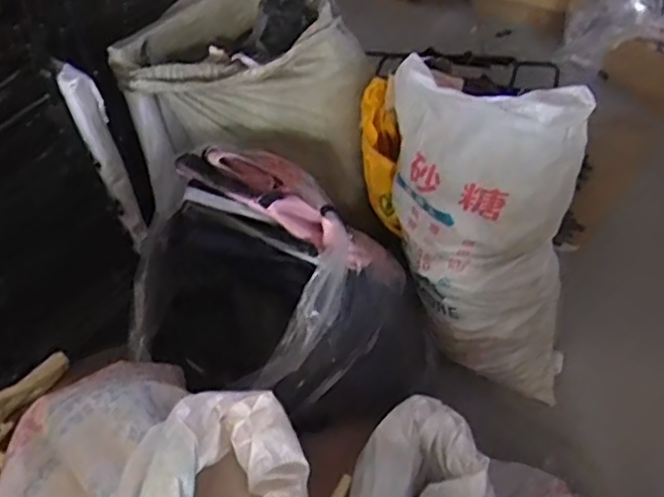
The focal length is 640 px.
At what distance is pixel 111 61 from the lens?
1569mm

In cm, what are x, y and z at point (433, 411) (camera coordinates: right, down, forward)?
(20.3, 32.4, 126.8)

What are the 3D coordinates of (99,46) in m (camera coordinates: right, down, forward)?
(-0.562, -0.489, 1.540)

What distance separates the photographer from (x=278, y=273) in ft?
4.42

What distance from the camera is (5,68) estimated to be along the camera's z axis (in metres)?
1.34

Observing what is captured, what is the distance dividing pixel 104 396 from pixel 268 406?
256mm

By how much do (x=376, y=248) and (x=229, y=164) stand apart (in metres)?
0.45

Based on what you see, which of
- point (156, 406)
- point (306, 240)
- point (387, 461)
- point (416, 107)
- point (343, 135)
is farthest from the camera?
point (343, 135)

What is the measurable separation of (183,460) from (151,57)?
3.738 feet

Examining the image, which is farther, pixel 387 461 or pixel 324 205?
pixel 324 205

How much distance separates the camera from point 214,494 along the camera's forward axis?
3.479 feet

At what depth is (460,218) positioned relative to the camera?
61.31 inches

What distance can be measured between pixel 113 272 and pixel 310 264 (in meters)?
0.65

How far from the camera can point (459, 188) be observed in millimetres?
1507

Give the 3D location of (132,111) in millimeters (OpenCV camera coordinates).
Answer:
(-517, -355, 1652)

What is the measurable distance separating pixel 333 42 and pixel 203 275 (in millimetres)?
833

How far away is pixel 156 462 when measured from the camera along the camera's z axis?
0.78 meters

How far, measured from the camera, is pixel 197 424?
81.5 cm

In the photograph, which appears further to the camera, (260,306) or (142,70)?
(142,70)

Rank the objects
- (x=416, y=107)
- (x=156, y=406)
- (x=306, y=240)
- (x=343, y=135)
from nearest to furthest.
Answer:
(x=156, y=406) < (x=306, y=240) < (x=416, y=107) < (x=343, y=135)

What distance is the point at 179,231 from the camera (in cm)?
140.6

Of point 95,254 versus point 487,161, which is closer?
point 487,161

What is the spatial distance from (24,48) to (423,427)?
1.16 metres
